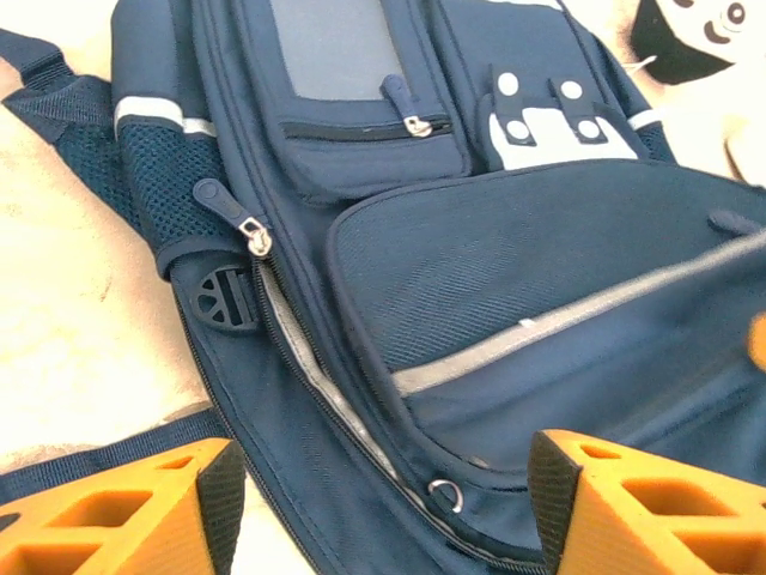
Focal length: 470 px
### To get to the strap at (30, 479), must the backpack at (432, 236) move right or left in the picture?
left

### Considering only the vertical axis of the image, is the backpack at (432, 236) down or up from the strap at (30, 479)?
up

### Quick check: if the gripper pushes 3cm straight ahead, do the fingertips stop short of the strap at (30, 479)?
yes

